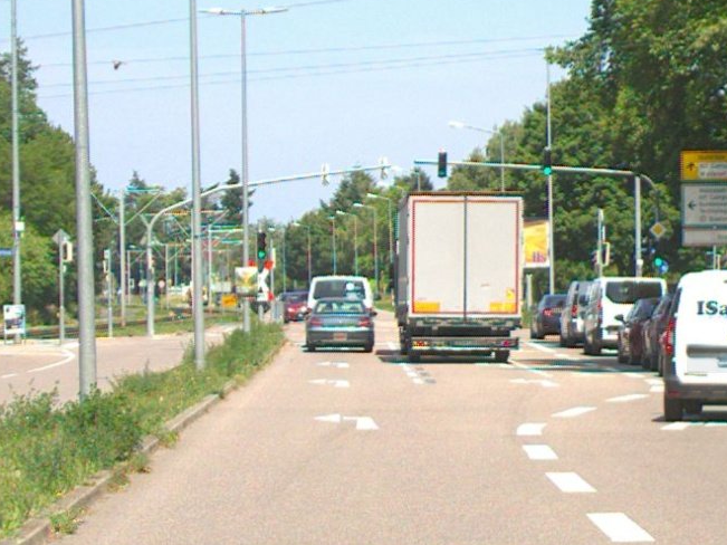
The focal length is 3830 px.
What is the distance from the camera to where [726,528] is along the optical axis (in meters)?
25.0

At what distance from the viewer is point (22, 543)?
845 inches

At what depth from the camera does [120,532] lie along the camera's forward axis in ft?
80.1

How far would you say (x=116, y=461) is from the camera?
3010 centimetres

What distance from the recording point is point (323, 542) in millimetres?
23365

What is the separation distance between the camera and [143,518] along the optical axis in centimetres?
2583

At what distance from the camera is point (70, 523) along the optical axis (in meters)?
24.0

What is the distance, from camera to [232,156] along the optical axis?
67538 mm

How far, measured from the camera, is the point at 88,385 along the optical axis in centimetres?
3649
